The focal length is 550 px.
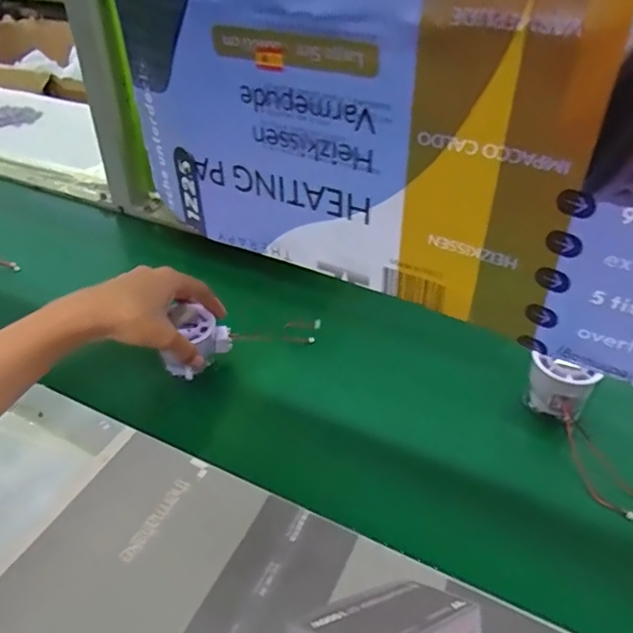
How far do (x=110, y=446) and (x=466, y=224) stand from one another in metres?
0.352

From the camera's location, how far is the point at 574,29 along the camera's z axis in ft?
0.486

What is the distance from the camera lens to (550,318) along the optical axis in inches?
7.77

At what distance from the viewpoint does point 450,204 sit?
198 mm

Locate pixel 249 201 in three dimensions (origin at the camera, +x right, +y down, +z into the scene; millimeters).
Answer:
(-30, -53, 250)

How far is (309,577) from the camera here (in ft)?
1.177

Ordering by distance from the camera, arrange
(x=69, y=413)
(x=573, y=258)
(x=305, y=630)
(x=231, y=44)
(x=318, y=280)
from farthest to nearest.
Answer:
(x=318, y=280), (x=69, y=413), (x=305, y=630), (x=231, y=44), (x=573, y=258)

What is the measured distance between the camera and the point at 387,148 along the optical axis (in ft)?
0.653

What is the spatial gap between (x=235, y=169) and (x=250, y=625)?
274 millimetres

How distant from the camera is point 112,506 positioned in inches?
15.62

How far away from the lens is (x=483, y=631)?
13.09 inches

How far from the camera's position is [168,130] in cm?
26.0

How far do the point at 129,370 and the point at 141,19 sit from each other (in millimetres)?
407

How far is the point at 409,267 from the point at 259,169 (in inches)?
3.02

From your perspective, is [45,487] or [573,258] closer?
[573,258]

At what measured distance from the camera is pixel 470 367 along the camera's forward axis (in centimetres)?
54.1

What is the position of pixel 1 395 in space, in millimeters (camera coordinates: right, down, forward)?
(-208, 52, 362)

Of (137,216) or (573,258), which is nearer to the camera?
(573,258)

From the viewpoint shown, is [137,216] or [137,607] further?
[137,216]

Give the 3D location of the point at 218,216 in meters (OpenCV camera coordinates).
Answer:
(-0.048, -0.048, 0.266)

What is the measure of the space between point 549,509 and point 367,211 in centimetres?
42.5

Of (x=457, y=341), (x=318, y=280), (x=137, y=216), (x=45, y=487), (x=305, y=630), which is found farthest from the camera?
(x=137, y=216)

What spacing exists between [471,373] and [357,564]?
24.2 centimetres
